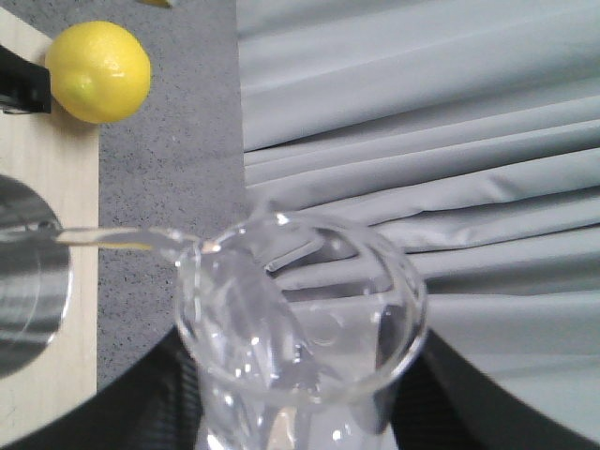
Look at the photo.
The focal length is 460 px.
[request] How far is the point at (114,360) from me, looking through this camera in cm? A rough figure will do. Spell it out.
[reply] thirty-seven centimetres
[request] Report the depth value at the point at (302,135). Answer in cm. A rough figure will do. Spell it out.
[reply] seventy centimetres
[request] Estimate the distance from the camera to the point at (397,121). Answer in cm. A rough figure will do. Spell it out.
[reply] sixty-seven centimetres
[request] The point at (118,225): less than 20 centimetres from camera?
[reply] no
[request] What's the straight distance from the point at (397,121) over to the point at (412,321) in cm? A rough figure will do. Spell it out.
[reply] sixty centimetres
